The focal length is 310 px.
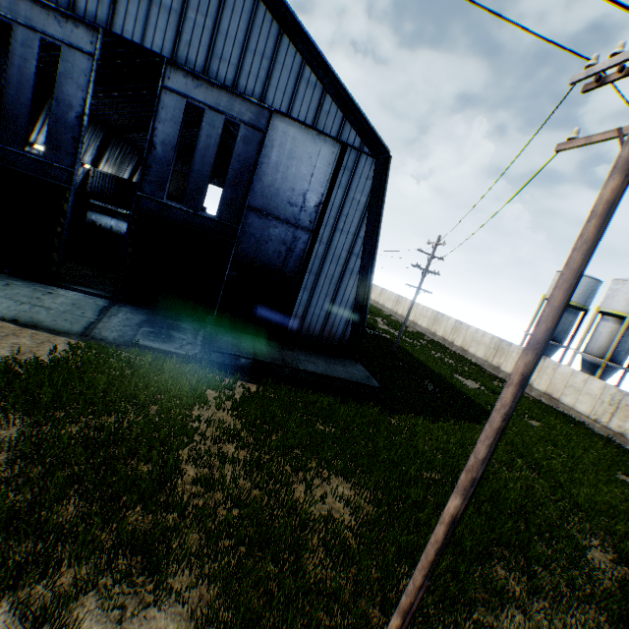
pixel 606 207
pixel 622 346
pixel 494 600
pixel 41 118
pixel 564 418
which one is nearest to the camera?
pixel 606 207

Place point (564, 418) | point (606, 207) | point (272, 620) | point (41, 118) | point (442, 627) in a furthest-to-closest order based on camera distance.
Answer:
point (41, 118), point (564, 418), point (442, 627), point (272, 620), point (606, 207)

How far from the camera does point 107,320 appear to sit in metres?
13.1

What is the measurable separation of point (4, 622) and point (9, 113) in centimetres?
1640

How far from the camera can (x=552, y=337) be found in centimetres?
3441

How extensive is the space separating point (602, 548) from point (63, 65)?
83.2 ft

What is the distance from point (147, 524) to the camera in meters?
5.97

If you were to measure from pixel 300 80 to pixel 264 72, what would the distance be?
1.60m

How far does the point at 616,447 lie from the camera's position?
2078cm

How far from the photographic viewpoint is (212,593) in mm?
5234

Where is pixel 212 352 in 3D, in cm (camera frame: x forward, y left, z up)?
(1322, 428, -159)

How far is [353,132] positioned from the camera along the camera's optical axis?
15406mm

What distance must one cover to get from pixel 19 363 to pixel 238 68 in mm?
13937

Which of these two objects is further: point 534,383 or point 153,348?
point 534,383

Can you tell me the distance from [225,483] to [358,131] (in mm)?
15842

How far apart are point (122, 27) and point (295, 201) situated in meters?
9.38

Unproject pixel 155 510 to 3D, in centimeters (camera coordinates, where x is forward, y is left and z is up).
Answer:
(593, 299, -370)

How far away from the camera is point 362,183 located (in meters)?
16.1

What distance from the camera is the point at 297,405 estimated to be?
38.9ft

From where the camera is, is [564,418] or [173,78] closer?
[173,78]

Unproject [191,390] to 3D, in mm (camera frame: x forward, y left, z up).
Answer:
(10289, 4035, -2492)

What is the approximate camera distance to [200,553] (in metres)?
5.43

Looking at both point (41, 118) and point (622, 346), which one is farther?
point (622, 346)
